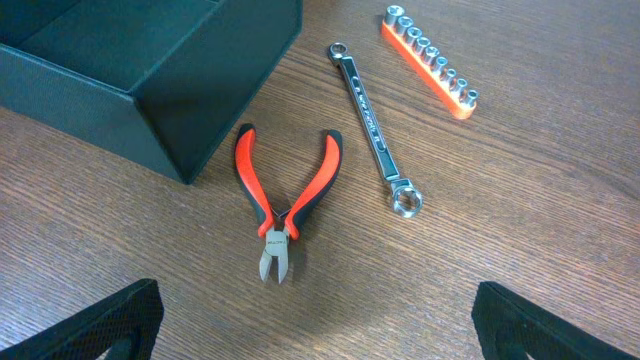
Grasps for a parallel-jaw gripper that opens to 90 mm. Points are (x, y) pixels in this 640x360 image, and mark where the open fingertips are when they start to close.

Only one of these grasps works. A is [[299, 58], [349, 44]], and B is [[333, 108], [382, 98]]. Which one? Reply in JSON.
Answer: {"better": "B", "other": "slips"}

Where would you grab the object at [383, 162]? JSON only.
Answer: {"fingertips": [[345, 122], [384, 115]]}

